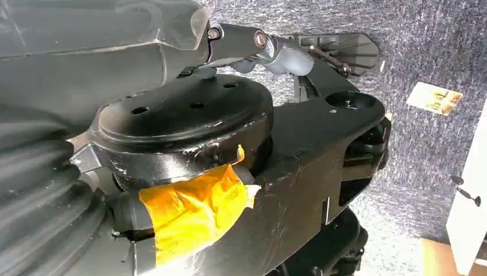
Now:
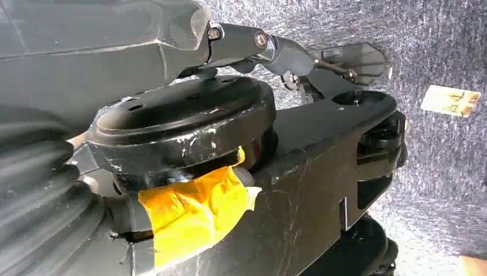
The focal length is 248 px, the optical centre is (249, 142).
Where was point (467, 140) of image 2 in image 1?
[443, 137]
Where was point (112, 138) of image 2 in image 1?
[117, 143]
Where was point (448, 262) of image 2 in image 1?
[409, 243]
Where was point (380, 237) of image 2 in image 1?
[353, 227]
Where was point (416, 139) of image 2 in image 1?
[398, 132]
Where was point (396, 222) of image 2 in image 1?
[369, 206]
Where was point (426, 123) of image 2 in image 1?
[409, 117]
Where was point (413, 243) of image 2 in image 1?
[381, 225]
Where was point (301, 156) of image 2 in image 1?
[294, 164]
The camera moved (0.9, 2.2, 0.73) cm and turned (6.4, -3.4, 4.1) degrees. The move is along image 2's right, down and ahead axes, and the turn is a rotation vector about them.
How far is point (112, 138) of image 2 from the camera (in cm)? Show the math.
Match in image 1: (117, 143)
Lens distortion: small
With the camera's turn undone = (117, 143) rotated by (-6.4, 3.4, -4.1) degrees = (136, 179)
Parallax in y = 179 - 138 = 41 px
Pixels from centre = 179 - 142 = 37 px
Depth = (focal length * move down - pixels from centre * move ahead) / parallax = (248 * 2.2 - 37 * 0.73) / 41 = (545.6 - 27.01) / 41 = 518.59 / 41 = 12.6 cm
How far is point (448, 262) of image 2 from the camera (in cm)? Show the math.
Match in image 1: (409, 243)
Lens distortion: small
With the camera's turn undone = (409, 243) rotated by (-6.4, 3.4, -4.1) degrees = (449, 269)
Parallax in y = 269 - 262 = 7 px, too small to triangulate
Depth: about 75.6 cm
